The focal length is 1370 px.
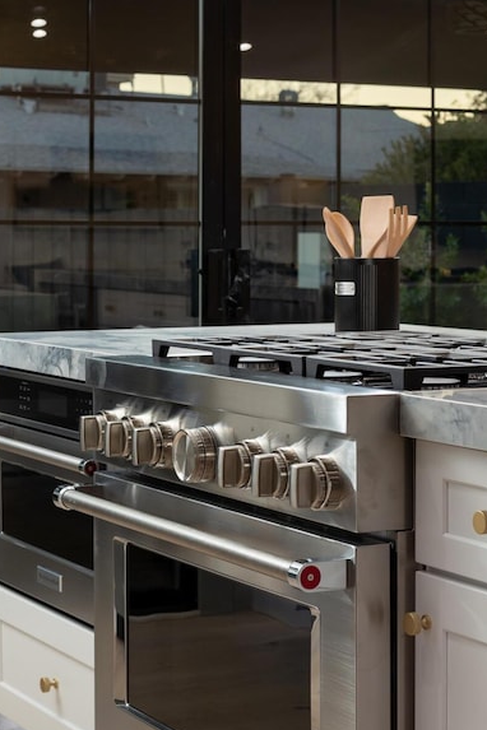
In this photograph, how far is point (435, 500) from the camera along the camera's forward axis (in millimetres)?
1706

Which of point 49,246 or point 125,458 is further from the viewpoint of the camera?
point 49,246

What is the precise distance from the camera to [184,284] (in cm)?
434

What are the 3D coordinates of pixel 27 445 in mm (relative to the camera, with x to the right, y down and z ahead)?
(-434, 161, 2765)

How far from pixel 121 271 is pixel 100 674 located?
2.05 meters

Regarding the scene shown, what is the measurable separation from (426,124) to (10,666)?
8.18 ft

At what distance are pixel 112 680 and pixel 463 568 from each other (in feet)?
2.89

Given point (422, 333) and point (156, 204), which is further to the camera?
point (156, 204)

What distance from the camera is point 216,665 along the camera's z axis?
80.6 inches

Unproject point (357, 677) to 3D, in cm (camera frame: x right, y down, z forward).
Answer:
(14, 39, 173)

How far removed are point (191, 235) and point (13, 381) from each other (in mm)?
1557

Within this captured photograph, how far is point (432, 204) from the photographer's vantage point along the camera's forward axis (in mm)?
4665

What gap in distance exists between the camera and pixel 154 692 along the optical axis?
2.22 metres

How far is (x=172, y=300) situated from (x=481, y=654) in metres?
2.81

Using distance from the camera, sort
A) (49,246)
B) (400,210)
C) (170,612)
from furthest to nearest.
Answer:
(49,246)
(400,210)
(170,612)

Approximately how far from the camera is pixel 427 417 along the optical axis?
5.55 ft

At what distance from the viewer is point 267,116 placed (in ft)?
14.4

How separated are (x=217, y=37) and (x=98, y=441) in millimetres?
2307

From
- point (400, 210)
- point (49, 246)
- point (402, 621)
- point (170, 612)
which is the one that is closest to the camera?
point (402, 621)

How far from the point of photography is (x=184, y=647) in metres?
2.13

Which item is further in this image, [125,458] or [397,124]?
[397,124]

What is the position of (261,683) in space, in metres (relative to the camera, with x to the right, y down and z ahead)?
(0.03, 0.44, 1.93)

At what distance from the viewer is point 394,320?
273cm
